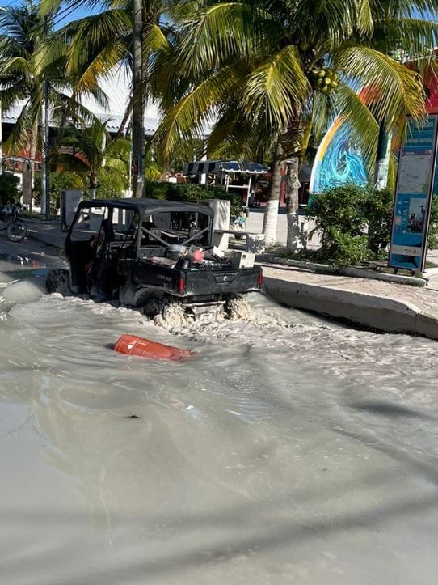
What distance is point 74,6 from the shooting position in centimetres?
1894

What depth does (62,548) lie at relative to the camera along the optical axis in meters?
4.47

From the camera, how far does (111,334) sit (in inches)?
403

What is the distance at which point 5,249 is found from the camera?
19.3 m

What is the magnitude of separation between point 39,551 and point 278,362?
5.03 meters

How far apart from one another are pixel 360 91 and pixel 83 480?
40.6ft

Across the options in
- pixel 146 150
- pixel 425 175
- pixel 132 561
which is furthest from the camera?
pixel 146 150

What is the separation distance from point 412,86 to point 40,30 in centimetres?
1641

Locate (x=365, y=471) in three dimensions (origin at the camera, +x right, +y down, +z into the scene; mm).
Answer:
(1099, 1339, 5817)

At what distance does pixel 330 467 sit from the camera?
5884mm

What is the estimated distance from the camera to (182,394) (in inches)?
302

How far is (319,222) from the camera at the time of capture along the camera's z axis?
15.1m

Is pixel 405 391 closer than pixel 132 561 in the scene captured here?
No

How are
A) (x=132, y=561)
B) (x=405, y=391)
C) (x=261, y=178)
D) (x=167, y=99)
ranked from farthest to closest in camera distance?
(x=261, y=178) → (x=167, y=99) → (x=405, y=391) → (x=132, y=561)

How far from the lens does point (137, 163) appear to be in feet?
57.8

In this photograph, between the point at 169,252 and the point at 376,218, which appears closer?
the point at 169,252

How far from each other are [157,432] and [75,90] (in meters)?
14.5

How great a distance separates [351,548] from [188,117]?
11.5 meters

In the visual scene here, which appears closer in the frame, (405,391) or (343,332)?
(405,391)

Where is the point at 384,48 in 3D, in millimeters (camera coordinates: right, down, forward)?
(3203, -4732, 16179)

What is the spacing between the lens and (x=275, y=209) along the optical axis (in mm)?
17829

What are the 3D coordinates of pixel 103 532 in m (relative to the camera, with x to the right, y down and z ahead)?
(-0.72, 1.50, 4.71)

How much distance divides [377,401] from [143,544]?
354cm
